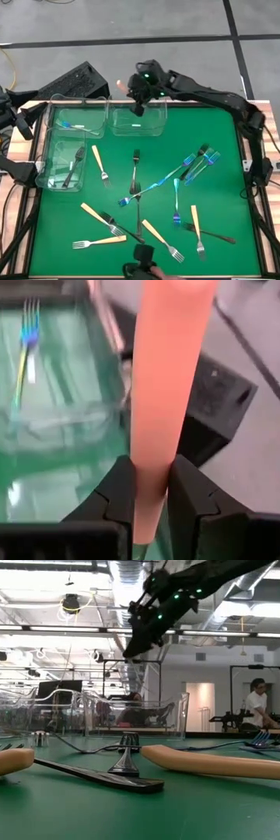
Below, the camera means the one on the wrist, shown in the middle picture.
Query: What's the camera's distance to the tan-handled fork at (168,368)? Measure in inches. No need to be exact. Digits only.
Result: 3
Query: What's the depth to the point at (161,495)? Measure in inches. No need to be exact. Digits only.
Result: 4
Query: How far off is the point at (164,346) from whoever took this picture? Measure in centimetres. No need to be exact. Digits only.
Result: 8
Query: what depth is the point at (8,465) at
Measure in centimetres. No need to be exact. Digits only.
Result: 30
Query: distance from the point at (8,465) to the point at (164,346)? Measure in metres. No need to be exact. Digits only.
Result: 0.28
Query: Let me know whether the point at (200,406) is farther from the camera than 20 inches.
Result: yes
